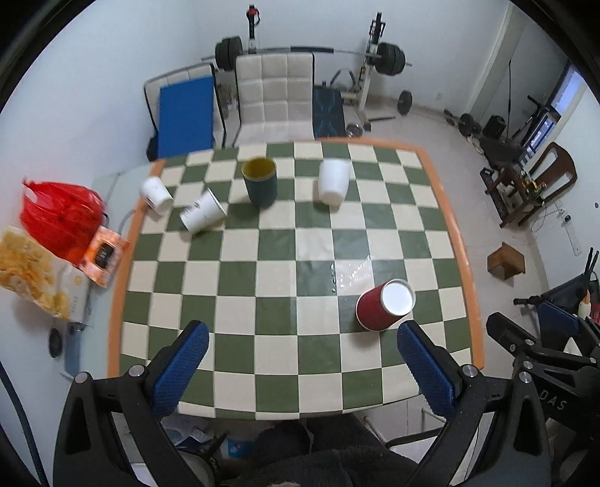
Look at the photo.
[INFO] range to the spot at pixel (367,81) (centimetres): 161.8
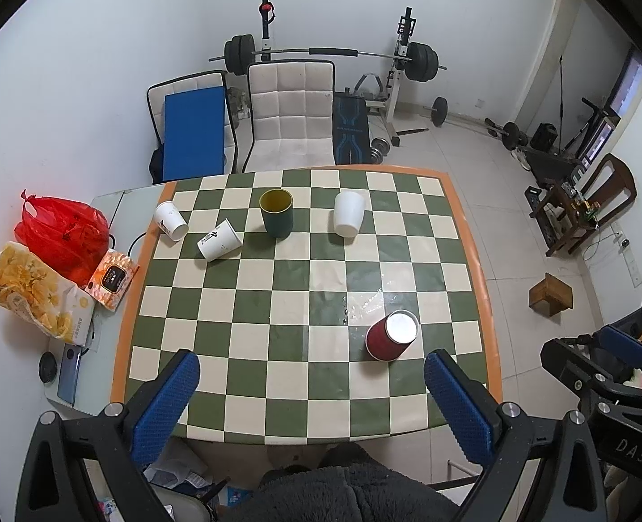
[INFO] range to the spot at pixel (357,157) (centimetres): 173.7
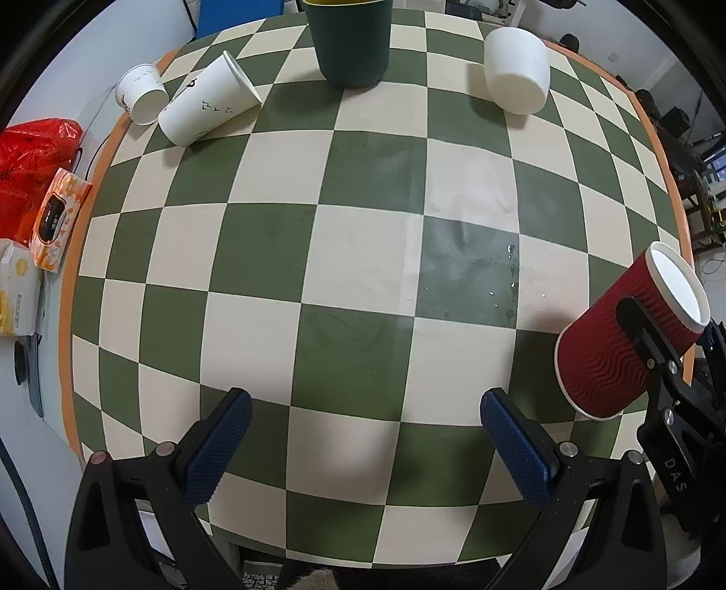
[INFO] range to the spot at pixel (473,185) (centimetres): 20.3
